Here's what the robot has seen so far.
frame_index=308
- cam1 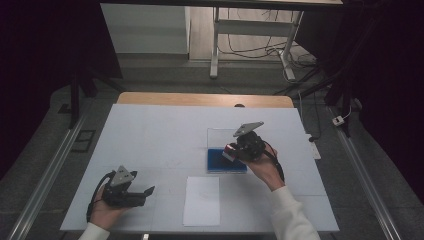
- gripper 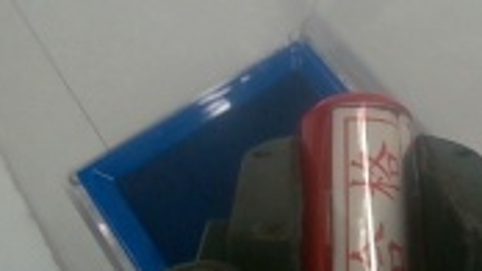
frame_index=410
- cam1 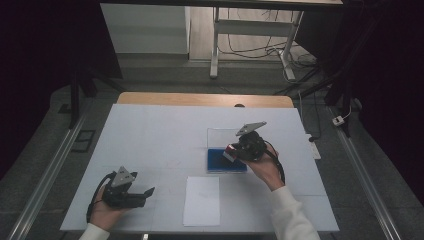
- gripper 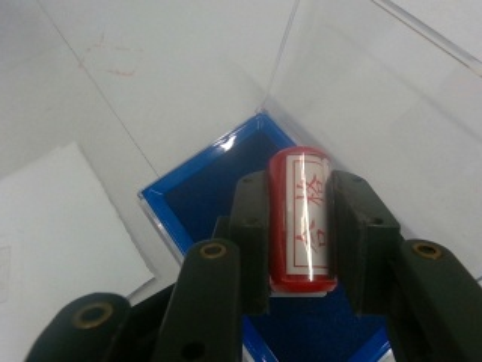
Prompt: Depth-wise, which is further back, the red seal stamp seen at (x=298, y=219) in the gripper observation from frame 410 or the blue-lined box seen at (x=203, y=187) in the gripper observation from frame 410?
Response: the blue-lined box

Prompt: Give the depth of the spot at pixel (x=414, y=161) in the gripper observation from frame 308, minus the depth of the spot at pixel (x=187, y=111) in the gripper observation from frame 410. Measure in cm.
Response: -12.0 cm

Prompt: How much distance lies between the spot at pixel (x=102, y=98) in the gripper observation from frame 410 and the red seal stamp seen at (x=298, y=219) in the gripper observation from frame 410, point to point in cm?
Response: 18.9 cm

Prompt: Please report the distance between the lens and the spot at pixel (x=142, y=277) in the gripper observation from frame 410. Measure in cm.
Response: 17.2 cm

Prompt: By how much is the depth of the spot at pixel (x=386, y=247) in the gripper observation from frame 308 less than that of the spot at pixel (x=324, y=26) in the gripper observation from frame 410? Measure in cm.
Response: 14.9 cm

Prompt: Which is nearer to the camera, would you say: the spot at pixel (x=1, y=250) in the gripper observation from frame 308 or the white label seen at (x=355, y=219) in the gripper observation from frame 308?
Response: the white label seen at (x=355, y=219) in the gripper observation from frame 308

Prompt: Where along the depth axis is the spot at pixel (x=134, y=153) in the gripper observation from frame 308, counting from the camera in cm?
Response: 18.1 cm

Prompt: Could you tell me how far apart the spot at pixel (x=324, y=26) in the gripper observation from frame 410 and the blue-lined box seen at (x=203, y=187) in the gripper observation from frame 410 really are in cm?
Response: 15.8 cm

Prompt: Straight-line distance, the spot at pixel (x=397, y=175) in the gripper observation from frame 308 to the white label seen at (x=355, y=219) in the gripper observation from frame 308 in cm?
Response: 1.1 cm

